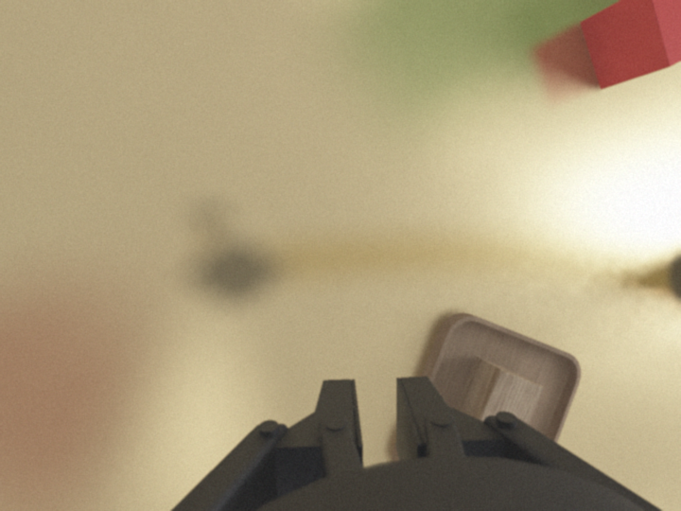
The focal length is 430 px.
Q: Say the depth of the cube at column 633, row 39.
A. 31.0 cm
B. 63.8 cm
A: A
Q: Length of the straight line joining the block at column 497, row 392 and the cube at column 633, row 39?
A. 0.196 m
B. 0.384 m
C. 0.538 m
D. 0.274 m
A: D
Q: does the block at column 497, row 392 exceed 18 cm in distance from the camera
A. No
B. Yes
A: B
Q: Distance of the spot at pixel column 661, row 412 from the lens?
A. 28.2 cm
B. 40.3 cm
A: B
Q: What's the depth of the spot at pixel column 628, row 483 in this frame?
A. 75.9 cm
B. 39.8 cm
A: B
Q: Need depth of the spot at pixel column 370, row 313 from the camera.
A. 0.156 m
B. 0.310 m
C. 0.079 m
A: B
